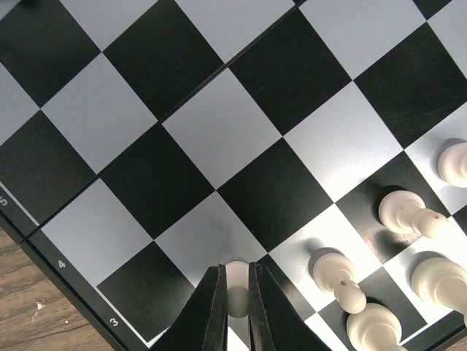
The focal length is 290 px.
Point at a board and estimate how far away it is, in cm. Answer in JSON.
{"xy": [182, 137], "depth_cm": 10.5}
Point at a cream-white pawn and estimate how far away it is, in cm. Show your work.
Location: (333, 273)
Edge pixels: (317, 259), (366, 302)
Size in pixels = sqrt((366 - 317)^2 + (302 - 259)^2) = 65 px
True size: about 2.3 cm
Distance from the camera = focal length * true size / size in pixels = 290 * 2.3 / 65 = 10.3 cm
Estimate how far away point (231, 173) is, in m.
0.107
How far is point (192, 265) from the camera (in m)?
0.112
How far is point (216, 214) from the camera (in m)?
0.109
